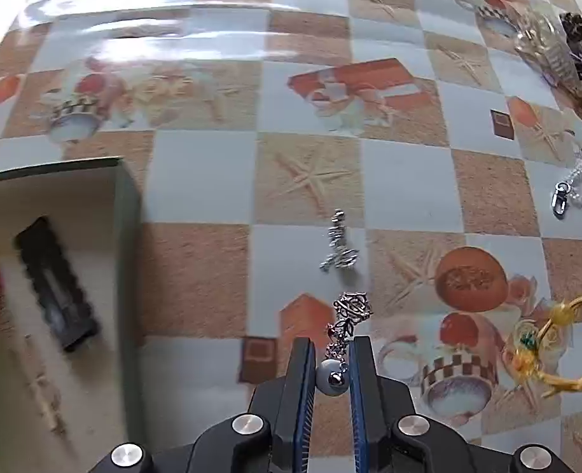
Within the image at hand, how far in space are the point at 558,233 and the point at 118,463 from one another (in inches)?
11.61

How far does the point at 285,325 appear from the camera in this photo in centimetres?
20.5

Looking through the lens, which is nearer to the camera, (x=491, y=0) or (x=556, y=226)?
(x=556, y=226)

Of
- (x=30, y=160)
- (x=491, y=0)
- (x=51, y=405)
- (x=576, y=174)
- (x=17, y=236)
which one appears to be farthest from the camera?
(x=491, y=0)

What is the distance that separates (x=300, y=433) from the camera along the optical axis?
8.0 centimetres

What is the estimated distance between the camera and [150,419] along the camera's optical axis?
0.593ft

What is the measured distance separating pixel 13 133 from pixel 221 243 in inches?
7.40

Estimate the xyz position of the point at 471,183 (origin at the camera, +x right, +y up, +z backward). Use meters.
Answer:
(0.122, 0.037, -0.246)

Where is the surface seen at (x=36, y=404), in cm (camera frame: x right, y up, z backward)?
(-14.5, -9.0, -17.1)

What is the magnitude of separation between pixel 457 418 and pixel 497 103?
0.792 ft

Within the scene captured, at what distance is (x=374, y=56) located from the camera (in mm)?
278

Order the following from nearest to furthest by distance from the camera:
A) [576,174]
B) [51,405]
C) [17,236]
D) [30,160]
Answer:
1. [51,405]
2. [17,236]
3. [30,160]
4. [576,174]

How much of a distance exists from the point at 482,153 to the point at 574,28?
0.244 metres

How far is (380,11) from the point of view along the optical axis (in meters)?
0.299

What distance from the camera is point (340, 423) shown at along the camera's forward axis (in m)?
0.189

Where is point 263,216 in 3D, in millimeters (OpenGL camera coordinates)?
(-16, 11, -225)

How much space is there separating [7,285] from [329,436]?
0.672 ft

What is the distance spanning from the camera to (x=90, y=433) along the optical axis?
0.170 metres

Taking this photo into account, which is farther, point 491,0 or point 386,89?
point 491,0

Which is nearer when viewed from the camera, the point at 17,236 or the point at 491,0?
the point at 17,236

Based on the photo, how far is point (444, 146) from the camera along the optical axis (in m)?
0.255

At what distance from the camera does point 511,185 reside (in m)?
0.250

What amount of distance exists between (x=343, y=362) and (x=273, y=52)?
23.2 cm
